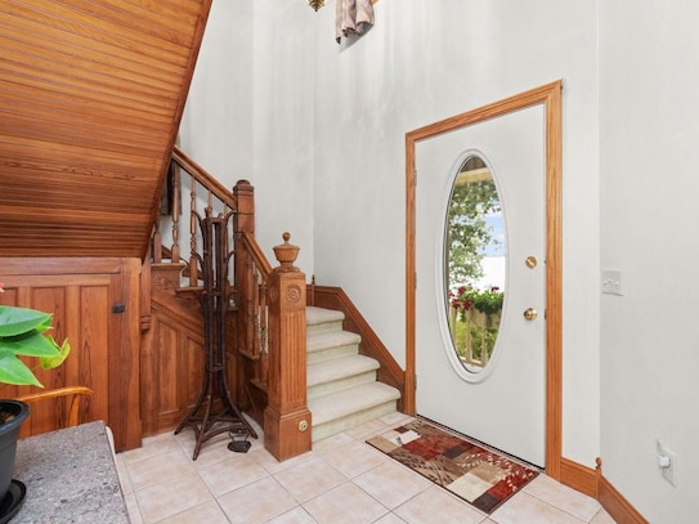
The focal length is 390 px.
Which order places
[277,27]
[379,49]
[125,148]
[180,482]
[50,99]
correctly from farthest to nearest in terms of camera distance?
[277,27] → [379,49] → [180,482] → [125,148] → [50,99]

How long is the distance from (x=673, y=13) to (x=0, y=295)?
3307 mm

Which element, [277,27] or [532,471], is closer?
[532,471]

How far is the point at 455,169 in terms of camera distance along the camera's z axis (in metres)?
2.61

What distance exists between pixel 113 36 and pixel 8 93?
440 millimetres

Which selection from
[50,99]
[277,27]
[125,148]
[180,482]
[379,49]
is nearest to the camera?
[50,99]

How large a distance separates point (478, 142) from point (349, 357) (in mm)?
1899

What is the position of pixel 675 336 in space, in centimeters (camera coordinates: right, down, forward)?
(122, 28, 149)

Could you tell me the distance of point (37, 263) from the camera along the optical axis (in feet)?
6.94

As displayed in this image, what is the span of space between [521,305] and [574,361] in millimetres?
388

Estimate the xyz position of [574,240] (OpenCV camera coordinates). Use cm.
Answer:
(116, -11, 204)

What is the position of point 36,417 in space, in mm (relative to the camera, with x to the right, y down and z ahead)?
(-1742, 867, 2142)

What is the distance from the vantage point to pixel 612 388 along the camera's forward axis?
6.07ft

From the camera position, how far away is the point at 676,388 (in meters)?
1.47

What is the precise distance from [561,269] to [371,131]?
1.87m

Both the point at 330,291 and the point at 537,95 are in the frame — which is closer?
the point at 537,95

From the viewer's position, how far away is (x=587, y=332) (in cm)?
199

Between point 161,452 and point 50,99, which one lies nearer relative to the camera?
point 50,99

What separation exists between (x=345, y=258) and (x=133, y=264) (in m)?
1.72

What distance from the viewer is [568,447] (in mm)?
2052

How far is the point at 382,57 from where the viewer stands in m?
3.17

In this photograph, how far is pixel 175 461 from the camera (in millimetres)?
2257

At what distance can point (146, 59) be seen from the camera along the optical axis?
4.85 feet
